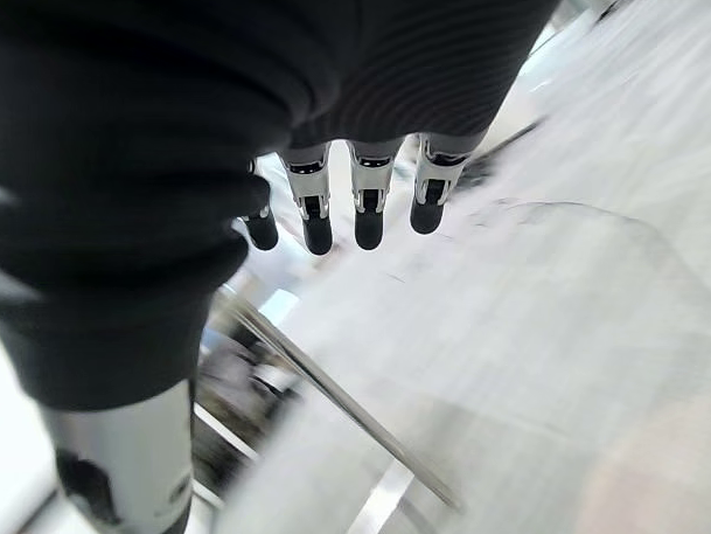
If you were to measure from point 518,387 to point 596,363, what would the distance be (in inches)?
7.04

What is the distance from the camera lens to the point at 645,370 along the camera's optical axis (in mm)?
722

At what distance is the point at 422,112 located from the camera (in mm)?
85

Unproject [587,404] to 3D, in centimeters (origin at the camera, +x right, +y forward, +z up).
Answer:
(46.8, 75.2, -27.9)

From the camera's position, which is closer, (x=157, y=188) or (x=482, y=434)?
(x=157, y=188)

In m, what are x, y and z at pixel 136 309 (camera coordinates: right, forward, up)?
(-0.037, 0.060, -0.007)

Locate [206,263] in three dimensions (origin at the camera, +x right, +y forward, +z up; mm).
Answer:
(-26, 64, 1)

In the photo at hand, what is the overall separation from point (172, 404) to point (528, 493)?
832 millimetres

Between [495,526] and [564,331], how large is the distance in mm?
490

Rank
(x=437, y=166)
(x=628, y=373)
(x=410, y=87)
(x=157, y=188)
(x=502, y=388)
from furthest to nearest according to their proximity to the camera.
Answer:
1. (x=502, y=388)
2. (x=628, y=373)
3. (x=437, y=166)
4. (x=410, y=87)
5. (x=157, y=188)

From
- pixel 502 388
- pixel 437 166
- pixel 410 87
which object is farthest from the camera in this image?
pixel 502 388

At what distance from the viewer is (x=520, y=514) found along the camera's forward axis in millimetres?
679

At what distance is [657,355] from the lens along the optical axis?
0.729m

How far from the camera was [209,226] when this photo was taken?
62 mm

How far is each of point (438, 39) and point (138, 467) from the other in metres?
0.095

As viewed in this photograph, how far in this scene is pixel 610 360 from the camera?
0.793 meters

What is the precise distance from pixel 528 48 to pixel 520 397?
3.158 ft

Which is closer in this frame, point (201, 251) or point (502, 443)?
point (201, 251)

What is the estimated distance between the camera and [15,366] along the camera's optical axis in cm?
6.0

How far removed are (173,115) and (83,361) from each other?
0.144 ft

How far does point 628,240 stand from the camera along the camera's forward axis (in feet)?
3.368

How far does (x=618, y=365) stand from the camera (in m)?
0.774

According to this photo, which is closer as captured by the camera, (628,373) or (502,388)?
(628,373)
